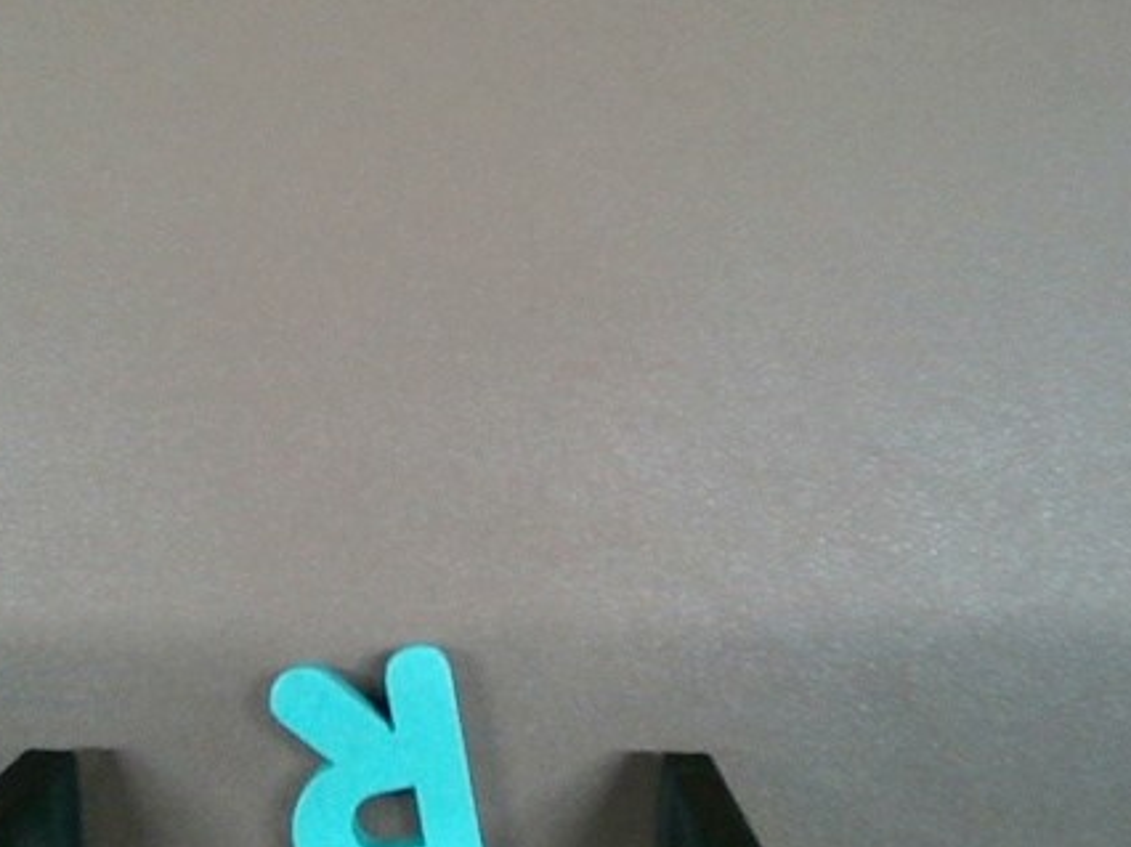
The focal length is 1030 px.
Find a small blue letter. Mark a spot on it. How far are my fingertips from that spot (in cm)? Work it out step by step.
Where the fingertips would meet: pixel (371, 804), depth ≈ 16.4 cm
Small blue letter: pixel (407, 755), depth ≈ 14.0 cm
Ahead = object depth − fingertip depth = 14.0 − 16.4 = -2.4 cm
Right of the fingertips ≈ 0.6 cm
Down from the fingertips ≈ -1.6 cm
Straight-line distance = √(ahead² + right² + down²) = √((-2.4)² + 0.6² + (-1.6)²) = 2.9 cm
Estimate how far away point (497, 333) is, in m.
0.16
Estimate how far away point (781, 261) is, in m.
0.16
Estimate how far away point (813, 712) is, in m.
0.15
